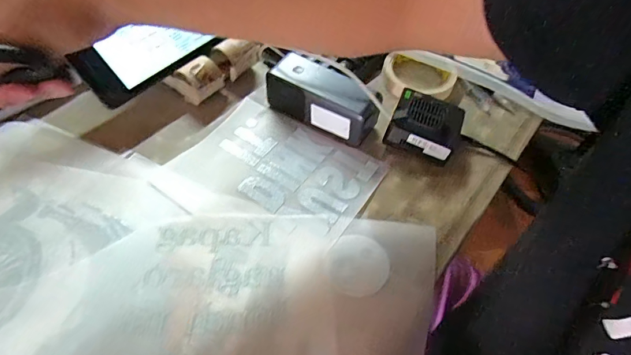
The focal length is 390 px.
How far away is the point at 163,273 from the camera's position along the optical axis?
34.9cm

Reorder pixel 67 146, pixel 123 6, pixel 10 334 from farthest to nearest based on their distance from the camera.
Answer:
pixel 67 146
pixel 10 334
pixel 123 6

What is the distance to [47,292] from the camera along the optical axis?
13.05 inches

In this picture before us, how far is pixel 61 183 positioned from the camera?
1.275 feet

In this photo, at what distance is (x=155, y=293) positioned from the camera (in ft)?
1.107

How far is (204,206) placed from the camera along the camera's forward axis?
0.391m

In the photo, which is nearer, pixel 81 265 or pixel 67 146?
pixel 81 265

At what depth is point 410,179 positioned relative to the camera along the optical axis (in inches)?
17.01

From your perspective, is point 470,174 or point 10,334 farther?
point 470,174

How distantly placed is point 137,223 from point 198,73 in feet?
0.605

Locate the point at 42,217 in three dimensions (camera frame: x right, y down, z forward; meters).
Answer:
(-0.253, 0.037, 0.369)

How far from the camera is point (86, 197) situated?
385 millimetres

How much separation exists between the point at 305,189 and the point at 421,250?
13.3 cm

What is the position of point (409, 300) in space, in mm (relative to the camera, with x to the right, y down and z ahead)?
(85, 110, 353)

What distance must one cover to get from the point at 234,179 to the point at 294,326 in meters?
0.163

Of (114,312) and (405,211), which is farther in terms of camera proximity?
(405,211)

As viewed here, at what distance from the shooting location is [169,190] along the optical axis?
1.300 ft

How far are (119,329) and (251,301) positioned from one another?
105 mm

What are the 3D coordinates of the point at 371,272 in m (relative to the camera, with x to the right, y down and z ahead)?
(0.052, 0.087, 0.360)

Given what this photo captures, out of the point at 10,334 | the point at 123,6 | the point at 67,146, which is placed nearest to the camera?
the point at 123,6

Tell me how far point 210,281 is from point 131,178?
0.139 metres

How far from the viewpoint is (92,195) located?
38.6 cm

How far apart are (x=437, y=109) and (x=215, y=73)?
25.9 cm
